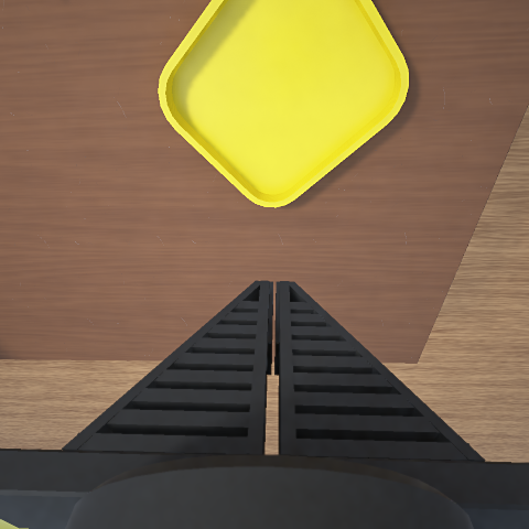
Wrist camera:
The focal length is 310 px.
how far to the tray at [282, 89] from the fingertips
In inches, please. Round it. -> I estimate 12 in.
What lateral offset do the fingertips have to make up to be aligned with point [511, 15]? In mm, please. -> Something like 207 mm right.
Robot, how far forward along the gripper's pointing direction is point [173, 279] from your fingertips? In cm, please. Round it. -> Looks like 29 cm.
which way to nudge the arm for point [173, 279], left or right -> Left!
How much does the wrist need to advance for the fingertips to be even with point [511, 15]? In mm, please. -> 294 mm more.
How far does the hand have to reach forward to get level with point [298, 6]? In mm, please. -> 293 mm along the approach axis.
